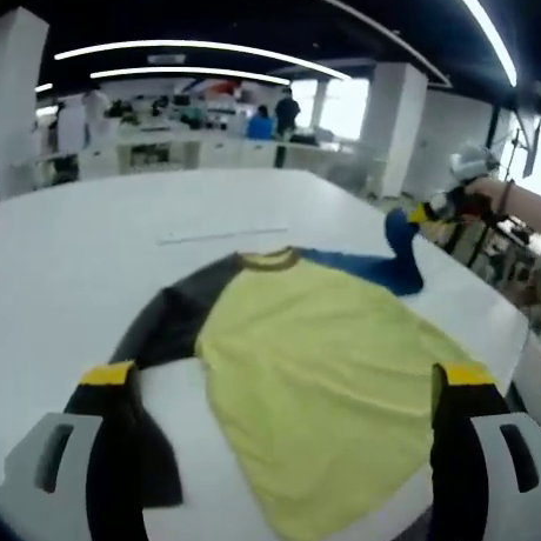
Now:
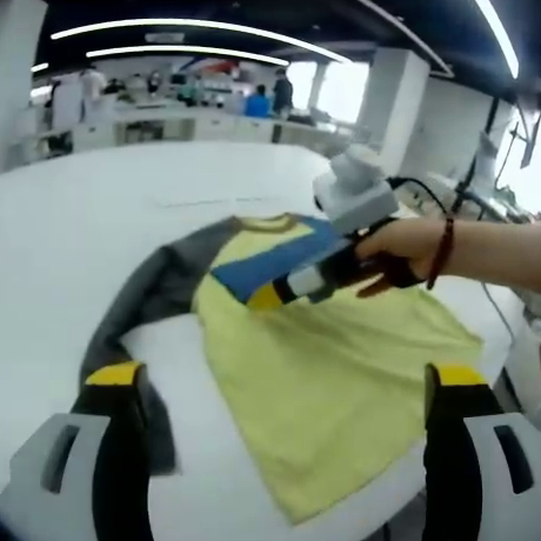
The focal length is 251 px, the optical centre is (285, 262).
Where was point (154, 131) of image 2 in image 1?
[159, 153]
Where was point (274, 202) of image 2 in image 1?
[278, 235]
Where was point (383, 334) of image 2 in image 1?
[384, 370]
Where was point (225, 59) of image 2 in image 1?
[227, 79]
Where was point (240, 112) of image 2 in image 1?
[243, 134]
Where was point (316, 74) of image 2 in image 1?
[318, 92]
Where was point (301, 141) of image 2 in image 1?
[305, 163]
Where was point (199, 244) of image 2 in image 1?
[202, 284]
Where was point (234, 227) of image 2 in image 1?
[237, 265]
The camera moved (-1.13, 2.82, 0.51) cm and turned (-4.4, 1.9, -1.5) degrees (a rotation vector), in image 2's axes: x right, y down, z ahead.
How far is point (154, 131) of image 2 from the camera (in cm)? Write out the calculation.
In image 1: (159, 153)
Lens distortion: too large to triangulate
Depth ≈ 363.6 cm
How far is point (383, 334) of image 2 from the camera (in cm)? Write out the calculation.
In image 1: (384, 370)
Lens distortion: too large to triangulate
Depth ≈ 29.2 cm
